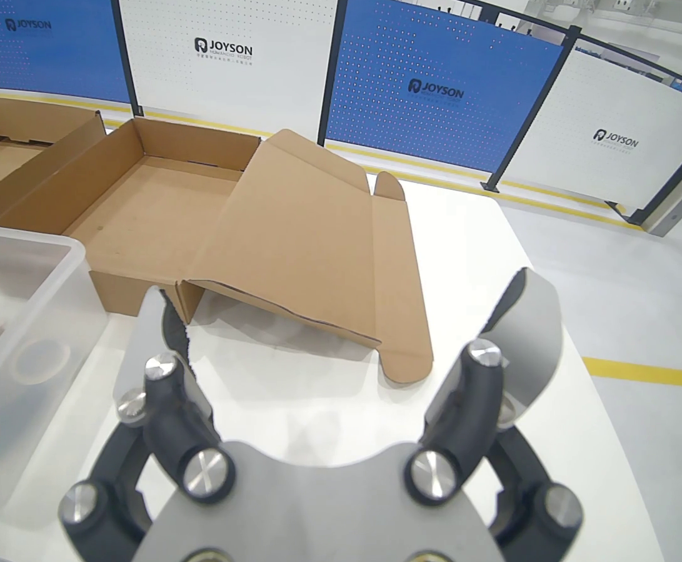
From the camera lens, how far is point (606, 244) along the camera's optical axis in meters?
2.15

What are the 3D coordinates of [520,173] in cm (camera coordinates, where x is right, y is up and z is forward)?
(144.2, 86.4, 240.8)

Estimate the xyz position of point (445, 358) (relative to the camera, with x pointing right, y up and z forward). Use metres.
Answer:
(0.116, -0.086, 0.340)

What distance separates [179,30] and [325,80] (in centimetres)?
103.0

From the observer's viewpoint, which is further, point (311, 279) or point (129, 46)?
point (129, 46)

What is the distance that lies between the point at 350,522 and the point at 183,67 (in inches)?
107.61

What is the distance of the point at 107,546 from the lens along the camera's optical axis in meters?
0.06

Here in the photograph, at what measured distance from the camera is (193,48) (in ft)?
6.21

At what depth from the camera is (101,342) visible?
0.27m

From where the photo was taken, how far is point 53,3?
64.77 inches

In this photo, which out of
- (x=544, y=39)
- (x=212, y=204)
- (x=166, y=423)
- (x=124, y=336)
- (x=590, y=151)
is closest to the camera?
(x=166, y=423)

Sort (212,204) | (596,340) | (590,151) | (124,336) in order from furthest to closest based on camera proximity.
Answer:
(590,151) > (596,340) > (212,204) > (124,336)

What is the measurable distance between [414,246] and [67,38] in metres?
3.00

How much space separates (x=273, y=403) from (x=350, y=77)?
7.558ft

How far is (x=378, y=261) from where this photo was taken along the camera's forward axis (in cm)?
41.3

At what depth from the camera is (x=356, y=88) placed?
2.05 m

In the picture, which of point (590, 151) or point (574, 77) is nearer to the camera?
point (574, 77)

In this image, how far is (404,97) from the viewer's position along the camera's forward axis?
207.9 cm

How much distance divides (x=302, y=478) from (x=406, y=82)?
96.20 inches

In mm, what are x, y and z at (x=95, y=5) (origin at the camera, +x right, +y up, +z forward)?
(-1627, 1837, 1685)

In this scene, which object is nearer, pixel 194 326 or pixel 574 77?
pixel 194 326

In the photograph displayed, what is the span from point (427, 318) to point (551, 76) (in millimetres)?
2447

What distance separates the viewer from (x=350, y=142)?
234.1cm
